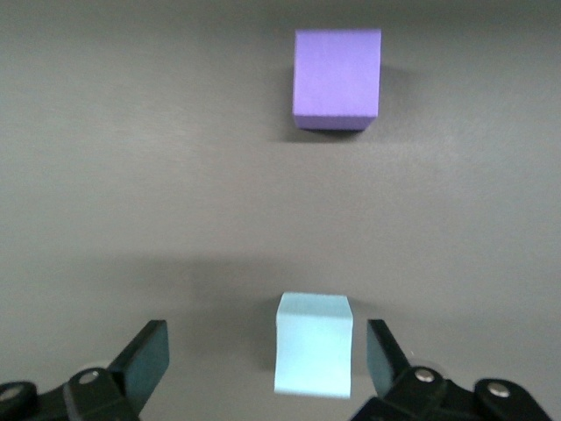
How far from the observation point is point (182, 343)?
1.087 ft

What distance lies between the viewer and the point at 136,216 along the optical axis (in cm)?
32.6

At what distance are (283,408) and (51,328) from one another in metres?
0.249

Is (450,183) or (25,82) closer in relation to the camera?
(450,183)

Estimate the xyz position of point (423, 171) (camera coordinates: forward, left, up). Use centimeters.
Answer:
(29.9, -12.5, 3.6)

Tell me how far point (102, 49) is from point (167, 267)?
215 mm

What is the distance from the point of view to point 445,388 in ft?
0.328

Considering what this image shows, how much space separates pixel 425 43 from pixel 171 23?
0.749 ft

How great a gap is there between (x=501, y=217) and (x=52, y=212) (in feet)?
1.389

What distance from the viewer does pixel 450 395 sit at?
0.101 m

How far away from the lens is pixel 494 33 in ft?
0.935

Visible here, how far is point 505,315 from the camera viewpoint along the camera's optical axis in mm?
301

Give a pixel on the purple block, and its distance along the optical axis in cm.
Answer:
(337, 80), 24.5 cm

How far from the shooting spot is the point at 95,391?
0.098 metres

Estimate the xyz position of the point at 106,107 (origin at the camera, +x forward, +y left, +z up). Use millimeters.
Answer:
(321, 168, 99)

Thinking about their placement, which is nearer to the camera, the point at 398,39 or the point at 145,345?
the point at 145,345

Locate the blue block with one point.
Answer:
(314, 343)

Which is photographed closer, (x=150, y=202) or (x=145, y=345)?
(x=145, y=345)

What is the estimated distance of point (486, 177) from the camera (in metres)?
0.294
